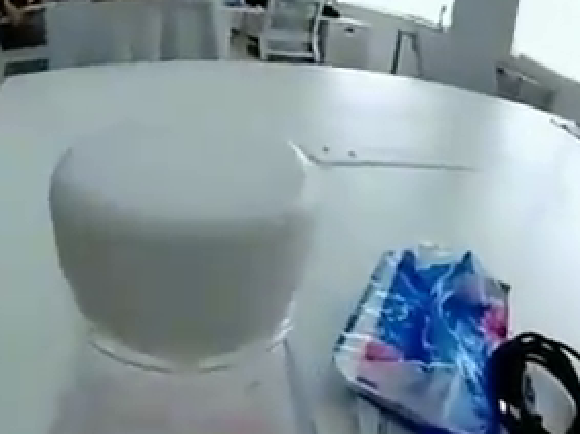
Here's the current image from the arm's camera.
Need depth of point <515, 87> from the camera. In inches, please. Roughly 90.2 in from the viewpoint.
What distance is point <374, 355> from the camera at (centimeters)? Close to 21.8 cm.
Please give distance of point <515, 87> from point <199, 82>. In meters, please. Around 2.234 m, point to point.
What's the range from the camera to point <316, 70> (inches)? Its depth is about 40.9 in.
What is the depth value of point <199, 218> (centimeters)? Point <199, 218> sits about 4.7 cm away.
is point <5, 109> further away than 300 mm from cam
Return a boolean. true
